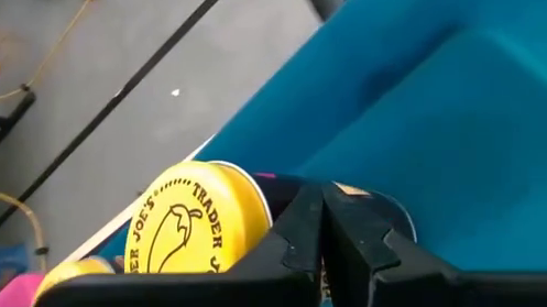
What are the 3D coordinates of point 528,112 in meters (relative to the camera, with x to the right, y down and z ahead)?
(0.111, -0.018, 0.148)

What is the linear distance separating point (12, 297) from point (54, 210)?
2.31 meters

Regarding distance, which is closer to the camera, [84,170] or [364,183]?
[364,183]

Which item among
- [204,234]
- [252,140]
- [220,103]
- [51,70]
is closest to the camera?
[204,234]

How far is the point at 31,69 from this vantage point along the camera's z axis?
2783mm

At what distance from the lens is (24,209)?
2.46 metres

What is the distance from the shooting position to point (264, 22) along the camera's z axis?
1.45 m

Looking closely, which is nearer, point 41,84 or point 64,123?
point 64,123

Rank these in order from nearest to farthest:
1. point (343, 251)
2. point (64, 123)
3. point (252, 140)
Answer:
point (343, 251)
point (252, 140)
point (64, 123)

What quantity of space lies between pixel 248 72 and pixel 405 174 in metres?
1.34

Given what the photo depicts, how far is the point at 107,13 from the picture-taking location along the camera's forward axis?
2.27 m

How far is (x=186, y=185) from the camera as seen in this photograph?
14.1 cm

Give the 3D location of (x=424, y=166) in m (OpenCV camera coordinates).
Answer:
(0.074, 0.006, 0.172)

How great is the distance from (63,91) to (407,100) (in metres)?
2.73

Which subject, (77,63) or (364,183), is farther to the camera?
(77,63)

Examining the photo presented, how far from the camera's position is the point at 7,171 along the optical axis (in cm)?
277.7

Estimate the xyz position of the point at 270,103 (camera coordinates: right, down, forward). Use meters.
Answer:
(-0.001, -0.023, 0.167)

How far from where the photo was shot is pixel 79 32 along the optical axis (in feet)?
8.03

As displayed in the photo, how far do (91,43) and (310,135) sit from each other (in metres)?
2.53

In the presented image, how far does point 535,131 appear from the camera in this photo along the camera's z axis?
0.479ft

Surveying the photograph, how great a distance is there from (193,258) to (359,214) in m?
0.08

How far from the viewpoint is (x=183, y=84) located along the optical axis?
5.571 ft

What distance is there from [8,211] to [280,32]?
7.916 ft
